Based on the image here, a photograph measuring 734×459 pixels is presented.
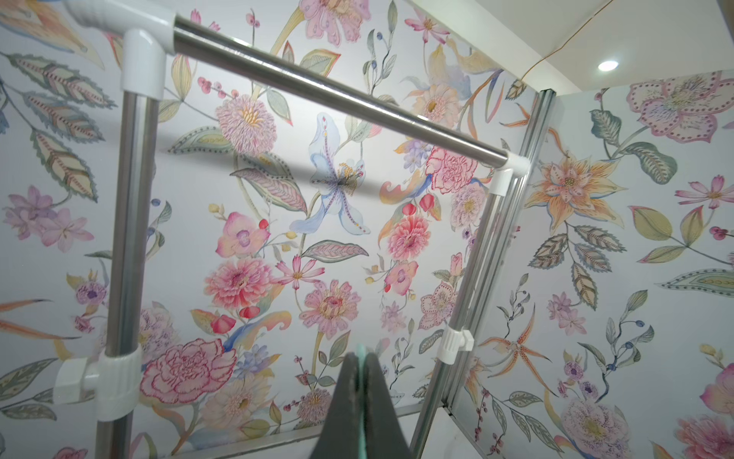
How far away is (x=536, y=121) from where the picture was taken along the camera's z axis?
73.7 centimetres

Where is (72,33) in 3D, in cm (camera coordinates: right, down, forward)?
(-39.7, -24.2, 35.0)

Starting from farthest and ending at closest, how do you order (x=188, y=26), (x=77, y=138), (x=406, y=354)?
1. (x=406, y=354)
2. (x=77, y=138)
3. (x=188, y=26)

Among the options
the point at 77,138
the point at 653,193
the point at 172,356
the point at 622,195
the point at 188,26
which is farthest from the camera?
the point at 622,195

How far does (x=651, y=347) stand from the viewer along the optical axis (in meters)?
0.50

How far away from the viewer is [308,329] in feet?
2.00

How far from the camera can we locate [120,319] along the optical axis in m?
0.20

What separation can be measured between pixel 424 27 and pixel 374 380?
659 millimetres

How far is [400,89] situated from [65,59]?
0.54 m

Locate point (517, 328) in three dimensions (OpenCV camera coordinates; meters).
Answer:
(0.435, 0.278, 0.727)

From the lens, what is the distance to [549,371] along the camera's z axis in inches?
25.32

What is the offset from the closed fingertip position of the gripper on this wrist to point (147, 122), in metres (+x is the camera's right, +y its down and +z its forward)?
(-0.152, -0.117, 0.086)

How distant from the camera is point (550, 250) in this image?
2.242 feet

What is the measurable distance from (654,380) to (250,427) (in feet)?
2.75

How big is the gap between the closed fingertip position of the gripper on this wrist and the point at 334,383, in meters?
0.68

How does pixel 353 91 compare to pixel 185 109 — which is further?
pixel 185 109

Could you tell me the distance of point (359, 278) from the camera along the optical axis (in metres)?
0.64

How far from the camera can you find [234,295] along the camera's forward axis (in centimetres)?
51.5

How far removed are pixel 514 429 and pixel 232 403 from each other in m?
0.72

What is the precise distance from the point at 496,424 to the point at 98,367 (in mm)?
907

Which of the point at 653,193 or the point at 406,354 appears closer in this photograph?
the point at 653,193

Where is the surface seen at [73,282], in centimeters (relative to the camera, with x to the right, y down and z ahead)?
(-46.0, 8.7, 40.7)

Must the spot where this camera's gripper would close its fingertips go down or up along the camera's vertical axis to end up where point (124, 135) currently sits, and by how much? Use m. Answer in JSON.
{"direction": "up", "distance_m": 0.108}

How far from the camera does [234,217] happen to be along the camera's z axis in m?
0.48

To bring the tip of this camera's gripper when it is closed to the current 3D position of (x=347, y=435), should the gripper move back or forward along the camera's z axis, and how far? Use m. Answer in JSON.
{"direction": "back", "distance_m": 0.034}

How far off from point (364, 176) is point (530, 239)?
0.52 meters

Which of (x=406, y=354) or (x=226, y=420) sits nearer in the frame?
(x=226, y=420)
